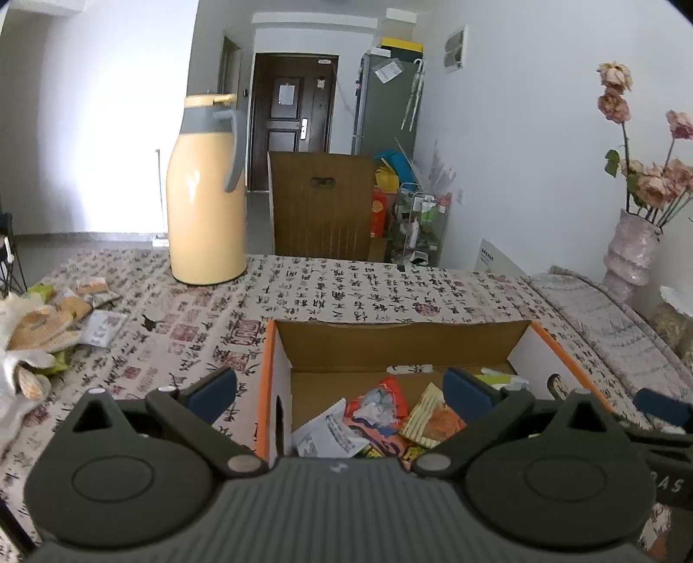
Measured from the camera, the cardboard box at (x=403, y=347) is 14 inches away.
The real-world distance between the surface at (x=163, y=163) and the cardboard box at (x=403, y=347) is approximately 106 inches.
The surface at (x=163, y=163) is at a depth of 89 inches.
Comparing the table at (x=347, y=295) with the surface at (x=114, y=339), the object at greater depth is the table at (x=347, y=295).
